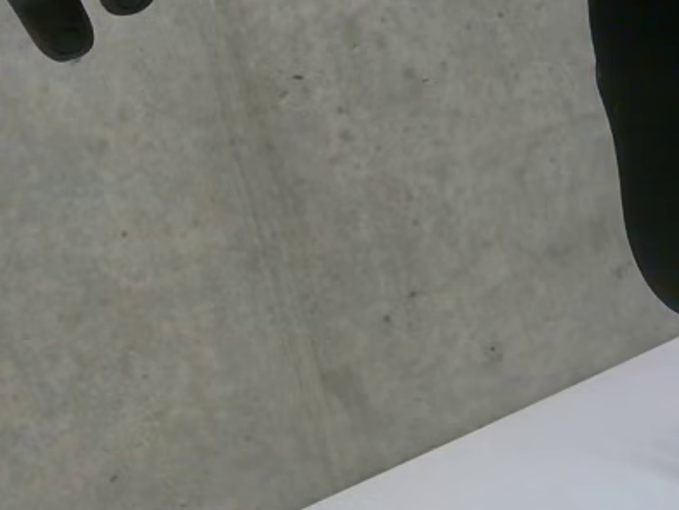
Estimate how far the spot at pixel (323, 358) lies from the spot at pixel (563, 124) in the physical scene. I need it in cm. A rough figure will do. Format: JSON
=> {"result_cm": 40}
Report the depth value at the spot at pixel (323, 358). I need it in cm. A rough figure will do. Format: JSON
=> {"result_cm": 72}
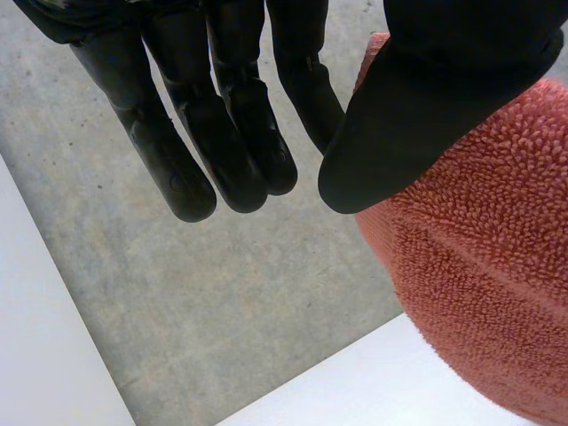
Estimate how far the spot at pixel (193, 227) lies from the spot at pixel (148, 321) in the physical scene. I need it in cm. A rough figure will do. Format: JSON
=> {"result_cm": 18}
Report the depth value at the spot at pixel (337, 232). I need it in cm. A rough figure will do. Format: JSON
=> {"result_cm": 66}
